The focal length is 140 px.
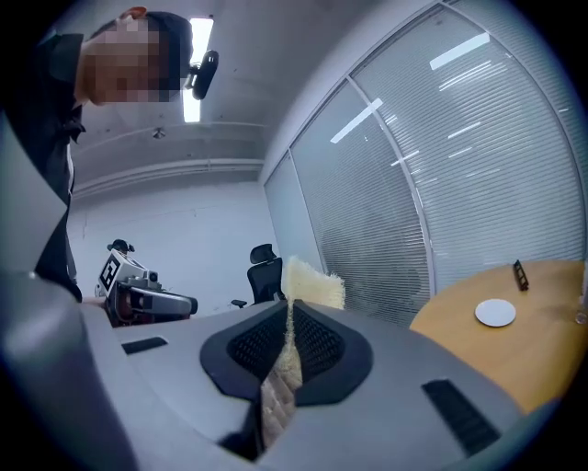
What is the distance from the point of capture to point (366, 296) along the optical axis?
1.180 meters

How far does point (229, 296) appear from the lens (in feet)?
7.113

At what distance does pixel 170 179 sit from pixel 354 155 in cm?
311.4

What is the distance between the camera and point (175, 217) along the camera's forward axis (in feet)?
6.661

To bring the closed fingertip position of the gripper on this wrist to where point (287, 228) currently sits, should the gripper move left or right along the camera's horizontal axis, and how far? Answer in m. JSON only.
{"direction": "left", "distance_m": 0.113}

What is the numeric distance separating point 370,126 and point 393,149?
265 mm

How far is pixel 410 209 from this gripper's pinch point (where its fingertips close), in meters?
1.023

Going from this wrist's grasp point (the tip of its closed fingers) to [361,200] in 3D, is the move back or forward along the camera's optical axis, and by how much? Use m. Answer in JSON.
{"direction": "forward", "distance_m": 0.954}

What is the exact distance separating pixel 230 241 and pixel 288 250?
1072 millimetres

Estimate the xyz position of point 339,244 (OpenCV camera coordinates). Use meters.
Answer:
(0.455, 0.101, 1.367)

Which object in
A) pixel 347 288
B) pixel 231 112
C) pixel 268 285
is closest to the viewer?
pixel 347 288

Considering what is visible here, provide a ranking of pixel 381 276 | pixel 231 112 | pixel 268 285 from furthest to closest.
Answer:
pixel 231 112
pixel 268 285
pixel 381 276

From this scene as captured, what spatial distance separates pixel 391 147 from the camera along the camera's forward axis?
2.436ft

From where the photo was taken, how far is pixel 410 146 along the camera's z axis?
25.15 inches

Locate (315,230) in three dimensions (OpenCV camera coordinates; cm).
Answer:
(25.3, -4.6, 165.4)

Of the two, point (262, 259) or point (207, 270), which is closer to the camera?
point (262, 259)

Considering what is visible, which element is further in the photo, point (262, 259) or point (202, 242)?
point (202, 242)

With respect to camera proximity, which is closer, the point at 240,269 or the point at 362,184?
the point at 362,184

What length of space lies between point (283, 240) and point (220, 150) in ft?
7.234

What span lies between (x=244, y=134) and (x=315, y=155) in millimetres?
1964

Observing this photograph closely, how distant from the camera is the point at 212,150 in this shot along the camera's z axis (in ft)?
7.446

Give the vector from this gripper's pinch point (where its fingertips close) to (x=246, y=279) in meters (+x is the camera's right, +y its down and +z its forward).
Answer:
(-0.848, 0.749, 2.243)

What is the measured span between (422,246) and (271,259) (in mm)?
1394

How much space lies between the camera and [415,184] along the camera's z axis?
682 millimetres

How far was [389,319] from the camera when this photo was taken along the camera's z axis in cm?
98.0

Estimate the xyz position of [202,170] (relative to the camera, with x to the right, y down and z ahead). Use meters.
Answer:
(-1.611, -1.116, 2.056)

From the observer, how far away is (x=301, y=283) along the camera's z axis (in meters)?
0.119
